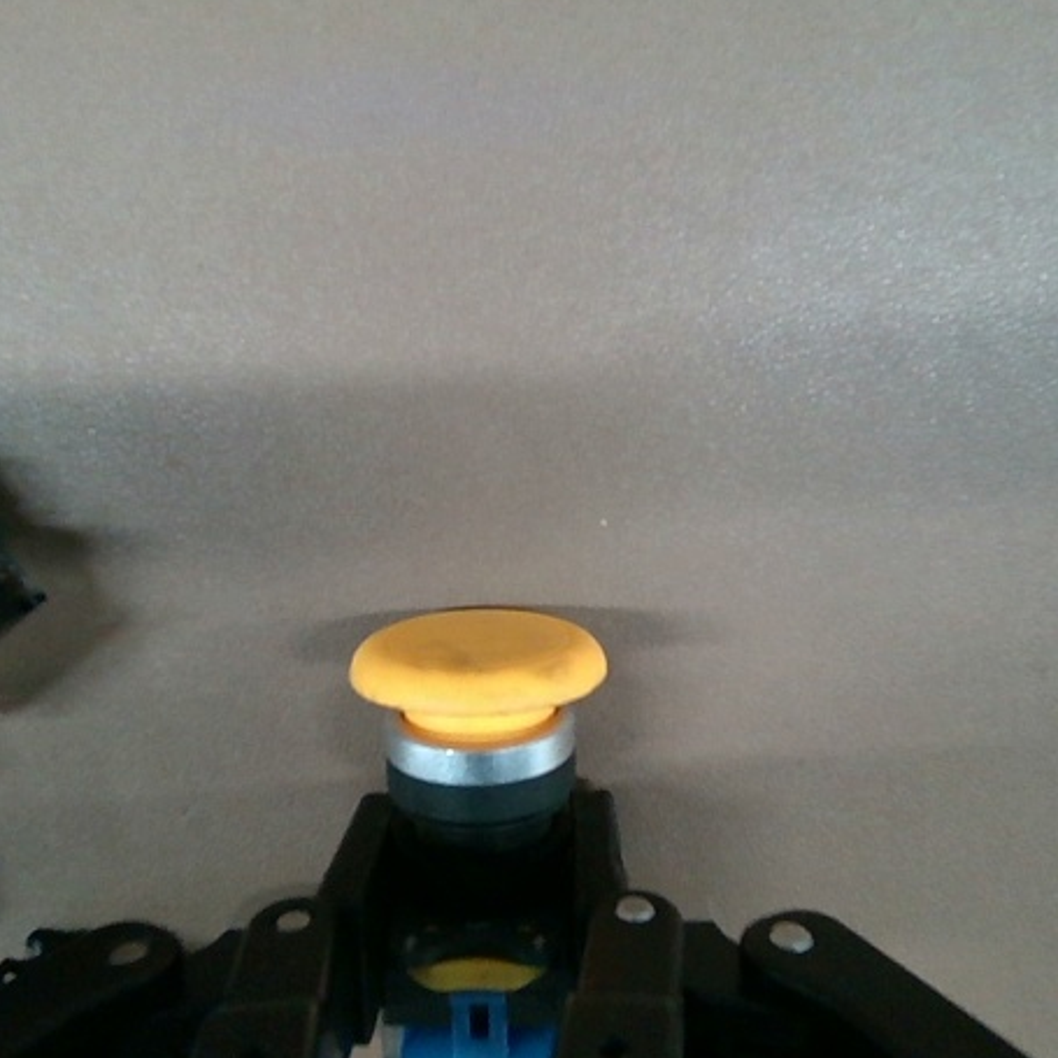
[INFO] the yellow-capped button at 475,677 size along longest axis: 3.9 centimeters.
